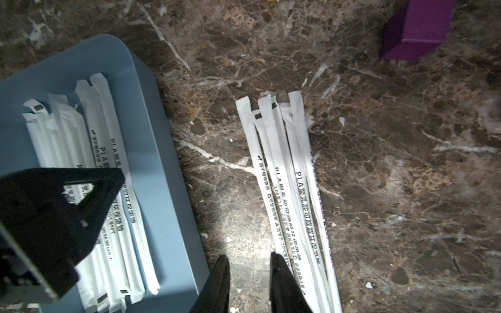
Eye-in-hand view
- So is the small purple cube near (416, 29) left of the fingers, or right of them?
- right
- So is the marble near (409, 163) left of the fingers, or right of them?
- right
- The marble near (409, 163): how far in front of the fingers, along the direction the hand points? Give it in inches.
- 3.3in
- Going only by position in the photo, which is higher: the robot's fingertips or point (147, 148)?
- point (147, 148)
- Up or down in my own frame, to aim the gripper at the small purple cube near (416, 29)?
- up
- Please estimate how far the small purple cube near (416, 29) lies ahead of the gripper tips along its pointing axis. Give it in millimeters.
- 93mm
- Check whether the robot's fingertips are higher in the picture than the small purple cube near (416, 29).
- no
